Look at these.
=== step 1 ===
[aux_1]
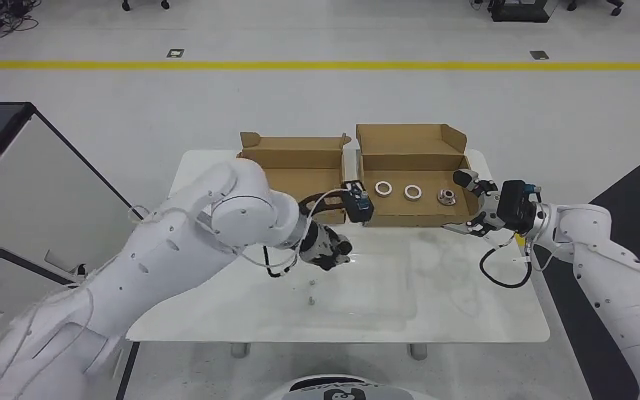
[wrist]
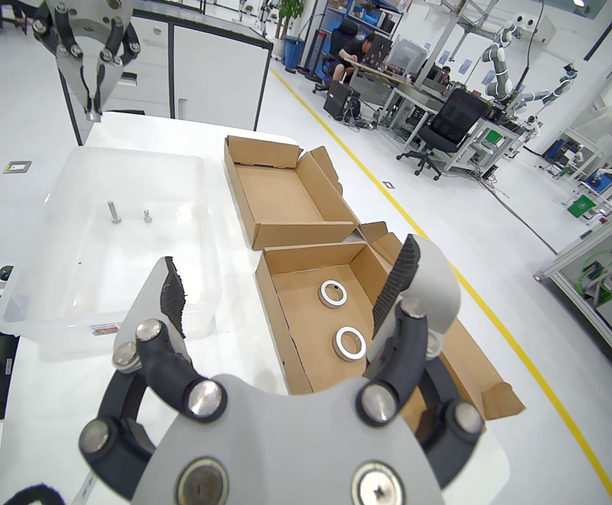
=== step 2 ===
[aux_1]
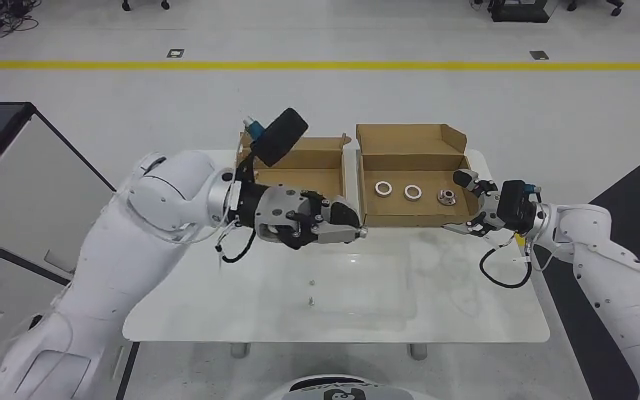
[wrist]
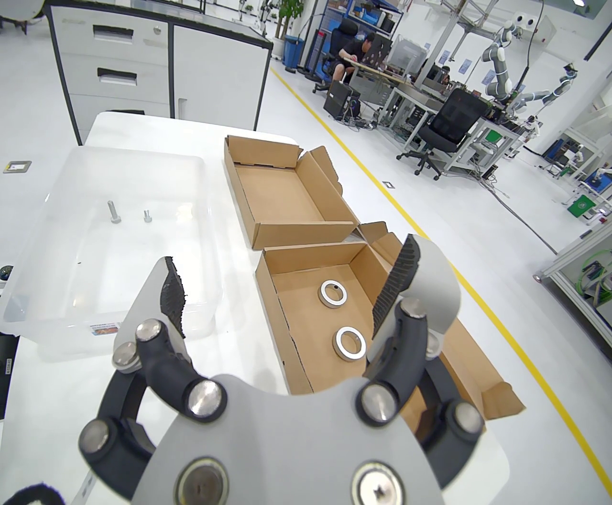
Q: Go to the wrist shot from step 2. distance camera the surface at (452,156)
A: 317.9 centimetres.
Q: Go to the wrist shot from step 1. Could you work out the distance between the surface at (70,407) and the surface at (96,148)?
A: 36.1 centimetres.
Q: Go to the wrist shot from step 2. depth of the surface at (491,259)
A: 214.9 centimetres.
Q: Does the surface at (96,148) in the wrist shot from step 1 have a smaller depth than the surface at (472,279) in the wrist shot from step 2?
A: Yes.
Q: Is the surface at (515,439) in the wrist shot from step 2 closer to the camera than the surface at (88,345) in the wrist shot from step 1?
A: No.
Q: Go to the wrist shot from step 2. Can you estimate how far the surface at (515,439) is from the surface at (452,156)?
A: 332.9 centimetres.
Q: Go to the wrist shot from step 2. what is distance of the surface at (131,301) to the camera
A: 31.1 centimetres.
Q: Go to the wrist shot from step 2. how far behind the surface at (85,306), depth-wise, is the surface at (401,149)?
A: 318.7 centimetres.
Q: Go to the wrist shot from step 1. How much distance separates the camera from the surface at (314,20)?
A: 411.7 centimetres.
